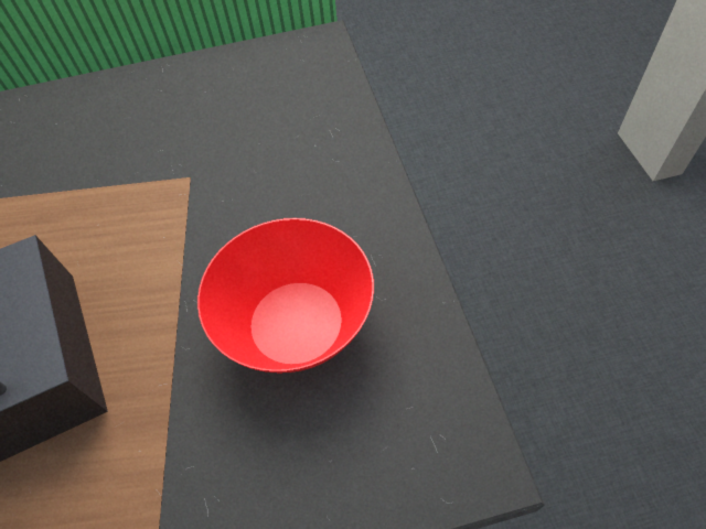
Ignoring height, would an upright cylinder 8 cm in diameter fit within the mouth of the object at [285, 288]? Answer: Yes.
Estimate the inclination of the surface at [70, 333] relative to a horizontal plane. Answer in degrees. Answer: 90°.
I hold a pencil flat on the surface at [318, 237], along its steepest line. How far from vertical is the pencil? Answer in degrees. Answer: 23°.
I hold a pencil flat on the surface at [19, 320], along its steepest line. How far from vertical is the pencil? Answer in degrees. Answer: 90°.
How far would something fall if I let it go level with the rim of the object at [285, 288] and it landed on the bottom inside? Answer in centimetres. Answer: 6 cm.
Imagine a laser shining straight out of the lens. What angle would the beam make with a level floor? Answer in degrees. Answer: 57°.
